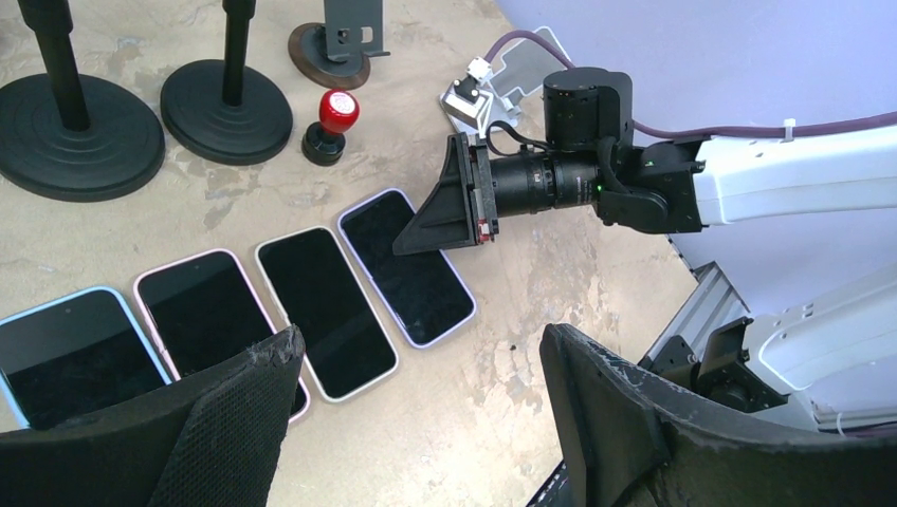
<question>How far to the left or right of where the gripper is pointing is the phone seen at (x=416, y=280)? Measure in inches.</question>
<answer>Probably 1.2 in to the left.</answer>
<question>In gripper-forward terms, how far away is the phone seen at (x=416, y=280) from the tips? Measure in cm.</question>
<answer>Around 20.6 cm to go.</answer>
